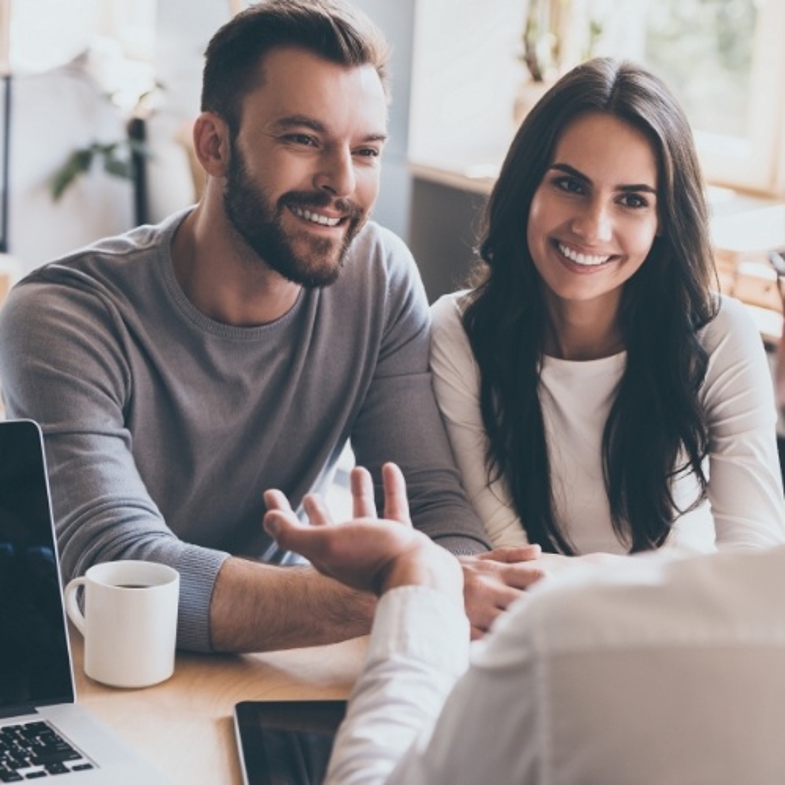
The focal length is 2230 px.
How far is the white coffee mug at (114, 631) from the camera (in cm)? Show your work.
Edge pixels: (122, 560), (122, 688)
True size ~ 9.4 cm
Size in pixels = 688 - 560 = 128 px
Distance from the camera = focal length * true size / size in pixels = 2230 * 9.4 / 128 = 163.8 cm
